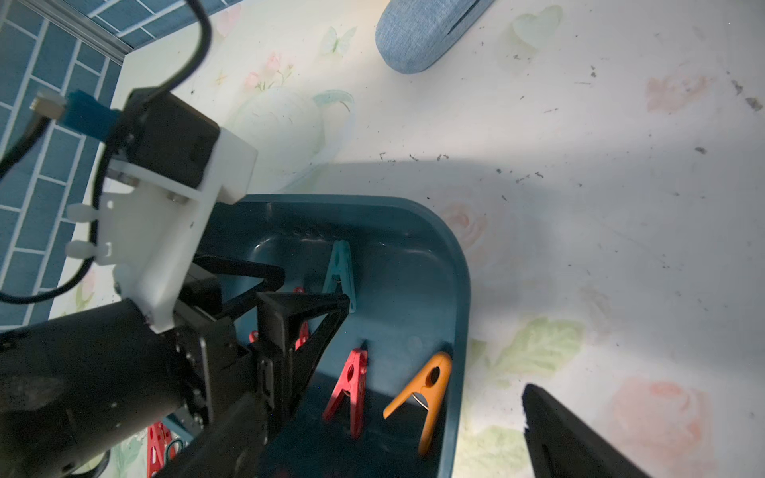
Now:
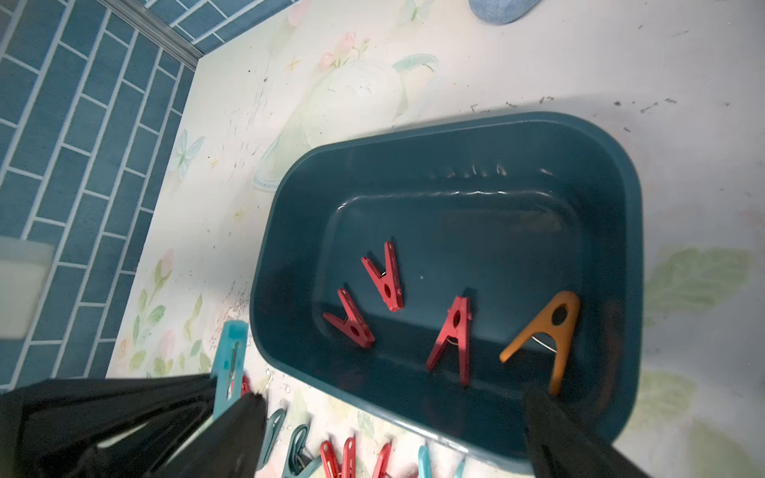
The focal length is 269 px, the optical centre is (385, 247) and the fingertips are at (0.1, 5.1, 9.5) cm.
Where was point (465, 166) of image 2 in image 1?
[364, 225]
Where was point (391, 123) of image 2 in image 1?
[309, 160]
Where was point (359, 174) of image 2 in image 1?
[276, 219]
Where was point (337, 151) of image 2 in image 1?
[253, 203]
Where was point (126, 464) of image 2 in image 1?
out of view
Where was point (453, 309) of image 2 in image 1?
[348, 363]
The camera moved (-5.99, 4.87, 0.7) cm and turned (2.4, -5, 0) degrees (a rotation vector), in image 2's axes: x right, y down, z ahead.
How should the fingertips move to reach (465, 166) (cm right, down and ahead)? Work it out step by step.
Same point in image 1: (364, 225)
Lens distortion: small
Without the rotation = (364, 225) rotated by (-2.4, 5, 0) degrees = (388, 236)
Shift in x = 388 - 465 = -77 px
Pixels from centre = 388 - 385 = 3 px
Depth = (focal length * move right - pixels from centre * move ahead) / shift = (269 * (-5.99) - 3 * 0.7) / (-77) = (-1611.31 - 2.1) / (-77) = -1613.41 / (-77) = 21.0 cm
Right of the camera ≈ 6.2 cm
Down from the camera ≈ -5.9 cm
From the fingertips = (right, down, depth) - fingertips = (6.2, -5.9, 21.0) - (0.1, 5.1, 9.5) = (6.1, -11.0, 11.5) cm
Between the fingers? no
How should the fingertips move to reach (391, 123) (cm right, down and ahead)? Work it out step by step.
Same point in image 1: (309, 160)
Lens distortion: small
Without the rotation = (309, 160) rotated by (-2.4, 5, 0) degrees = (335, 174)
Shift in x = 335 - 391 = -56 px
Pixels from centre = 335 - 385 = -50 px
Depth = (focal length * move right - pixels from centre * move ahead) / shift = (269 * (-5.99) - (-50) * 0.7) / (-56) = (-1611.31 - (-35)) / (-56) = -1576.31 / (-56) = 28.1 cm
Right of the camera ≈ 0.6 cm
Down from the camera ≈ -12.1 cm
From the fingertips = (right, down, depth) - fingertips = (0.6, -12.1, 28.1) - (0.1, 5.1, 9.5) = (0.5, -17.2, 18.6) cm
Between the fingers? no
